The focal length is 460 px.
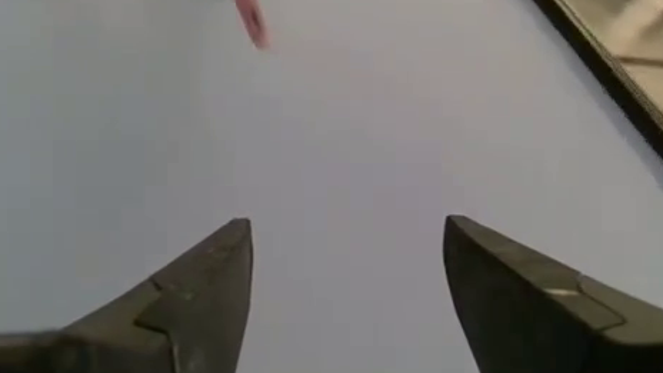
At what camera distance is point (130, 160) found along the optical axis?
247 mm

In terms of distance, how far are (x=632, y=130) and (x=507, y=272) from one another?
442 millimetres

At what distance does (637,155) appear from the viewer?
41.8cm

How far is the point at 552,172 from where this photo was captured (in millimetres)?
364

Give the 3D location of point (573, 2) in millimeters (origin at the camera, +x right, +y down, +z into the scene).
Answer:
(1493, -1141, 2897)

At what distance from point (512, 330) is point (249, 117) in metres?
0.24

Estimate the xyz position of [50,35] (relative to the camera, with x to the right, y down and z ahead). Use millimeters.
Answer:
(-177, -96, 277)

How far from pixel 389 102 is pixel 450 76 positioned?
0.08m

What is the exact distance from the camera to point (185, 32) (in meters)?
0.32

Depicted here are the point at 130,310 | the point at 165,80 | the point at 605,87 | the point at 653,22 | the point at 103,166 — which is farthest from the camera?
the point at 653,22

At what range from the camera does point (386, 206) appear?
0.947ft

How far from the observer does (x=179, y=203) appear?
24.2cm

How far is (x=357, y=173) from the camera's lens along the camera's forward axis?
0.973 ft

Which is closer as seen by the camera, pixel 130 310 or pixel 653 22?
pixel 130 310

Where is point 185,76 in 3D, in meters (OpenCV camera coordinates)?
(-0.096, -0.072, 0.295)

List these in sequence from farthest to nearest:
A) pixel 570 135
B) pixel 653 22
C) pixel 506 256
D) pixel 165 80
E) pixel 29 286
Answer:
pixel 653 22 > pixel 570 135 > pixel 165 80 > pixel 29 286 > pixel 506 256

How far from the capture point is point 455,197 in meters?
0.31

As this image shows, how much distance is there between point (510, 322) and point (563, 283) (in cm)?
1.1

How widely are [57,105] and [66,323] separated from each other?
127 millimetres

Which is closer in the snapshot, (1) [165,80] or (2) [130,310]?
(2) [130,310]

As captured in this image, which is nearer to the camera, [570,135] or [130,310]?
[130,310]

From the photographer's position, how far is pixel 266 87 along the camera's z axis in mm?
314
